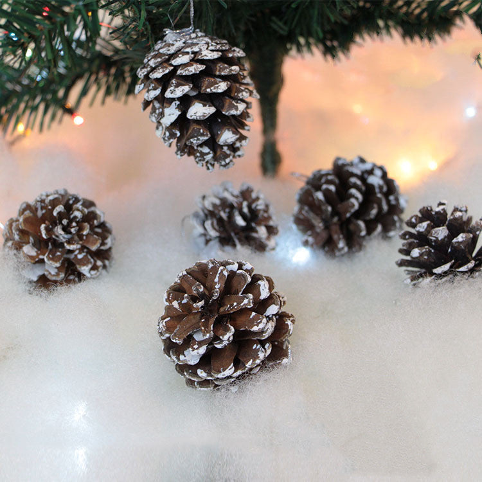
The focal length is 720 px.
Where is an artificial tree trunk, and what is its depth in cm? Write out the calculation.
Position in the image: (268, 98)
Opposite edges: (266, 42), (270, 175)
Span in the image = √((270 − 266)² + (175 − 42)²) = 133 px
Actual span ≈ 7.2 cm
Depth = focal length × actual span ÷ span in the image = 720 × 7.2 ÷ 133 = 39.0 cm
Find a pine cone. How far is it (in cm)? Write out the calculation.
Position in the image: (197, 96)
Opposite edges: (171, 30), (227, 166)
Span in the image = √((227 − 171)² + (166 − 30)²) = 147 px
Actual span ≈ 6.1 cm
Depth = focal length × actual span ÷ span in the image = 720 × 6.1 ÷ 147 = 29.9 cm
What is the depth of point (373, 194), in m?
0.360
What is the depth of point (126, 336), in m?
0.323
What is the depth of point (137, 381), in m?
0.308
